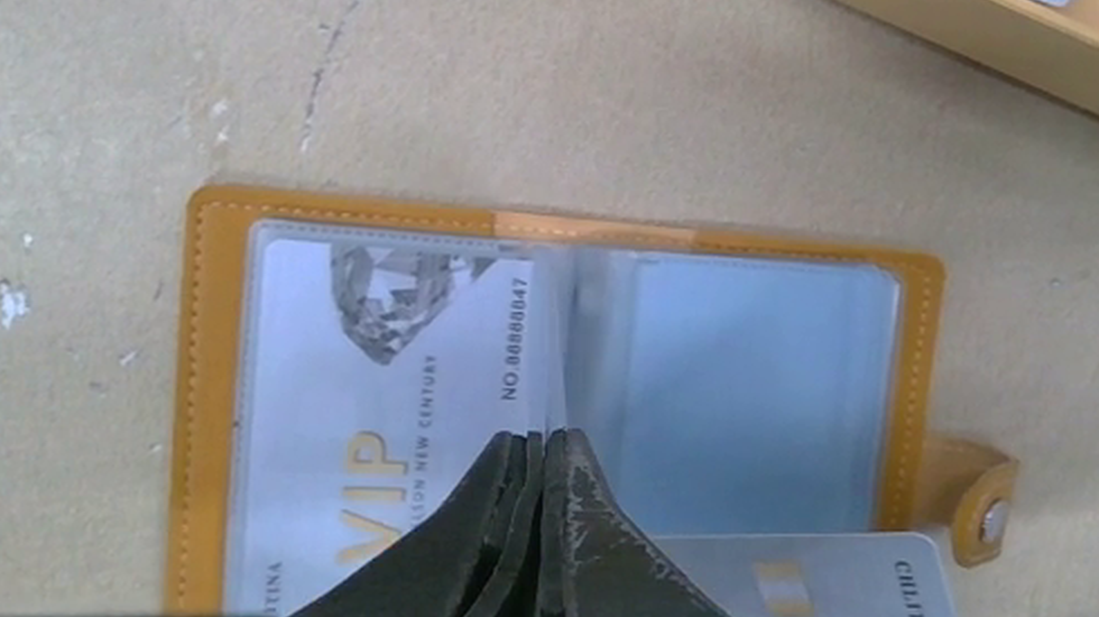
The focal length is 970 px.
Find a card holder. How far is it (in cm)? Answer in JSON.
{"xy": [716, 346], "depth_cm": 20.0}
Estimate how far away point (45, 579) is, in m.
0.188
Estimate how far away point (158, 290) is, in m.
0.186
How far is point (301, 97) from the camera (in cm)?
18.7
